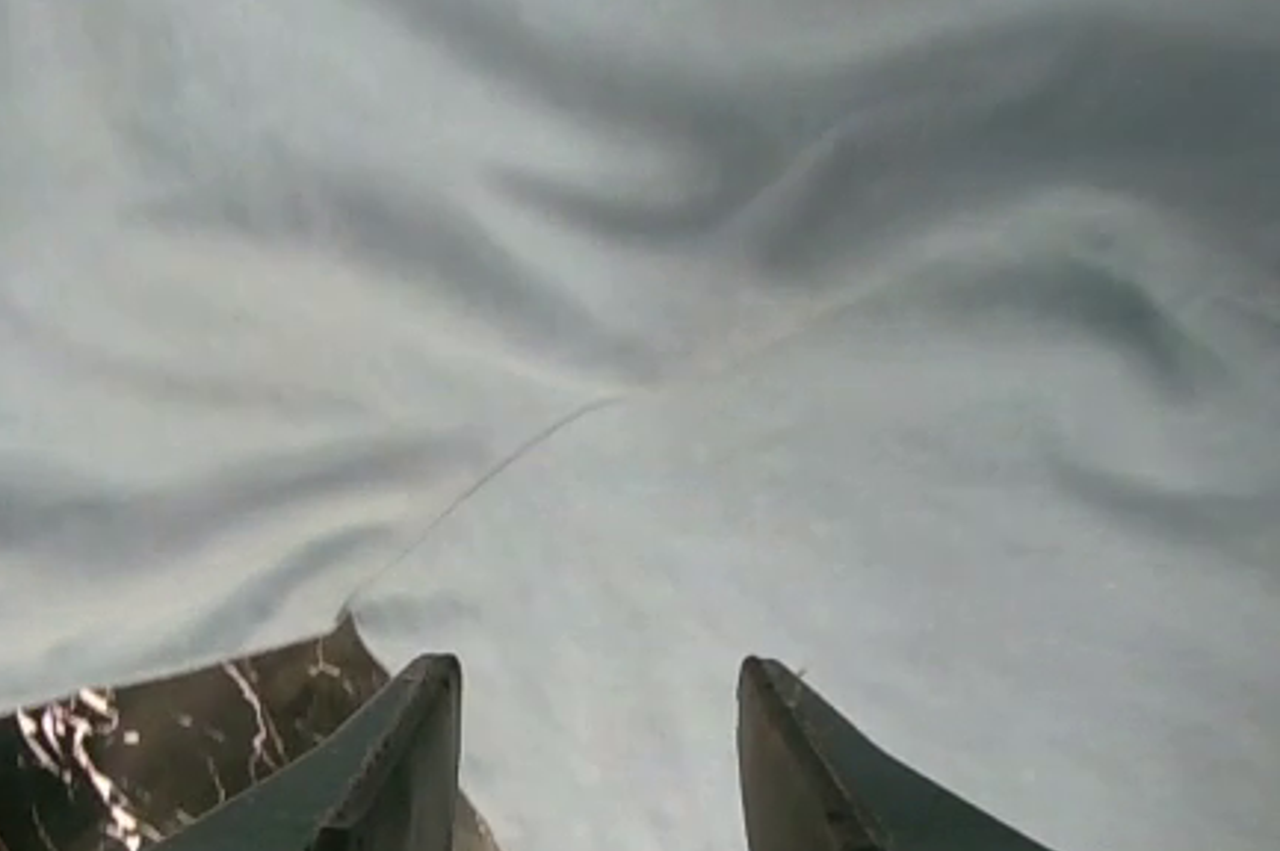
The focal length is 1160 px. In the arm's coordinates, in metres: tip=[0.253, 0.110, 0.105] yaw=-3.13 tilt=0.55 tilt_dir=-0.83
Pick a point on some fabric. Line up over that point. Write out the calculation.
Fabric: pixel (628, 255)
Where the gripper would land: (786, 421)
Error right in the picture ≈ -0.033 m
Error up in the picture ≈ 0.030 m
Picture right, in the arm's axes = (cos(yaw), sin(yaw)) = (cos(-3.13), sin(-3.13)) = (-1.000, -0.012)
Picture up, in the arm's axes = (-sin(yaw), cos(yaw)) = (0.012, -1.000)
Move = error right × picture right + error up × picture up = -0.033 × (-1.000, -0.012) + 0.030 × (0.012, -1.000) = (0.033, -0.030) m
Target = tip + move = (0.253, 0.110) + (0.033, -0.030) = (0.286, 0.080) m
Distance to move = √(0.033² + (-0.030)²) = 0.045 m
Lined up to begin with (within 0.02 m)? 0.045 ≥ 0.02, so no
